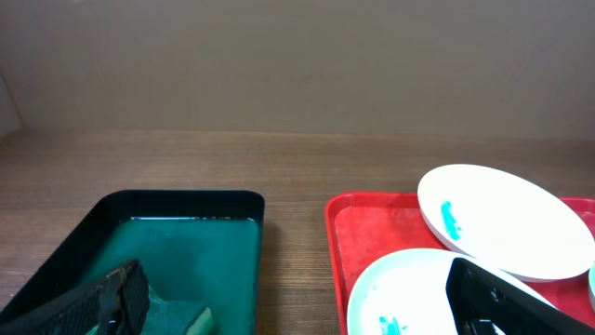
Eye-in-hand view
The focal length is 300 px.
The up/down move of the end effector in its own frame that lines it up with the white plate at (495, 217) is 0.151 m down.
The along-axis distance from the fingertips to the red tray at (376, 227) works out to 0.227 m.
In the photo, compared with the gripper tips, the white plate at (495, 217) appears higher.
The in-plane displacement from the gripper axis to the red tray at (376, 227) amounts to 0.096 m to the right and 0.154 m down.
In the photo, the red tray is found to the right of the gripper.
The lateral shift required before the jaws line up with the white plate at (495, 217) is 0.251 m to the right.
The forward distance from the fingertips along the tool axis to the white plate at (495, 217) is 0.245 m.
